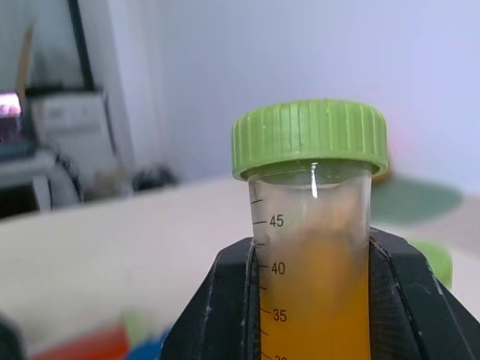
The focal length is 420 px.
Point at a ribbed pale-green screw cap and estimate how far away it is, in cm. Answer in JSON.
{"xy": [319, 129], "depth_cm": 7.6}
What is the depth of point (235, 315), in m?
0.067
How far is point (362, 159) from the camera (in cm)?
8.0
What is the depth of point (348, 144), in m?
0.078
